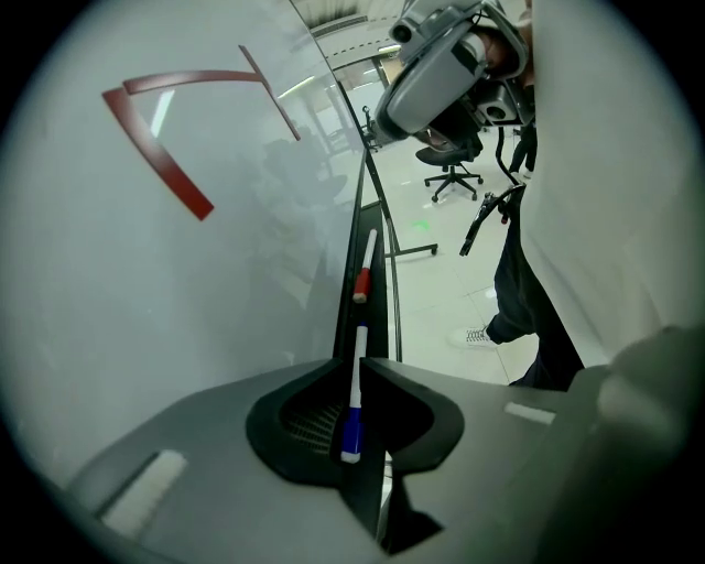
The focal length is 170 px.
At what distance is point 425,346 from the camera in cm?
86.4

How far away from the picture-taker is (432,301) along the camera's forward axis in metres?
1.004

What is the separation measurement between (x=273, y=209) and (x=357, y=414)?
6.82 inches

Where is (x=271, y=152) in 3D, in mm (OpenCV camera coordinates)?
(-63, -97, 102)

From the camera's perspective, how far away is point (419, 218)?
149.3cm

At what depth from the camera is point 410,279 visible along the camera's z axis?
1157 millimetres

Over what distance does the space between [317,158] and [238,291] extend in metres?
0.190

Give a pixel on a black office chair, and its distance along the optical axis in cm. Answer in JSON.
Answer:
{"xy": [454, 169], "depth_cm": 143.1}

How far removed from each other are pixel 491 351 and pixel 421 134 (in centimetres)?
103.3

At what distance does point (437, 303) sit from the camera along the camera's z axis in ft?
3.215

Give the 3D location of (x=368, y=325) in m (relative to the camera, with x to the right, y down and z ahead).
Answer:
(0.014, 0.045, 0.156)

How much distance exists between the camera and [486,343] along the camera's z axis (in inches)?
25.95

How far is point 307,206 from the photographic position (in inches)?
5.60

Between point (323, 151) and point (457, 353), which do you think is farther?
point (457, 353)

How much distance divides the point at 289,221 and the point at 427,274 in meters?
1.158

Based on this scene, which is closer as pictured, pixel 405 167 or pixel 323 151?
pixel 323 151

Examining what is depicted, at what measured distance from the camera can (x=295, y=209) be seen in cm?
12.4

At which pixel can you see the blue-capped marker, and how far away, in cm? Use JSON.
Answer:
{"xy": [354, 402], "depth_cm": 12.4}

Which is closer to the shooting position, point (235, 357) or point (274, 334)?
point (235, 357)
